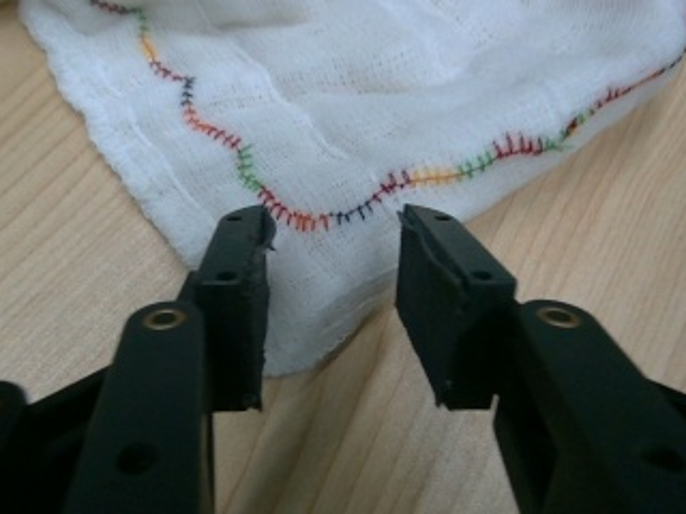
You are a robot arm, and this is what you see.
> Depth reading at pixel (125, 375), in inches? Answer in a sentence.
I'd say 2.3 inches.
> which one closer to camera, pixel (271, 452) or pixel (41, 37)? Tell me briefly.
Going with pixel (271, 452).
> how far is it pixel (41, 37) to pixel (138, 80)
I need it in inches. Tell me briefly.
Roughly 1.5 inches in a straight line.
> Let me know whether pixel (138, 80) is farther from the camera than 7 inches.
no
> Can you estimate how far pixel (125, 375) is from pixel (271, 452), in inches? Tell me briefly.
2.1 inches
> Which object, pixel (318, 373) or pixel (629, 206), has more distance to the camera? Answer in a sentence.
Pixel (629, 206) is the more distant one.
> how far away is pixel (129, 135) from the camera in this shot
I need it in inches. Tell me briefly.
Looks like 4.9 inches.
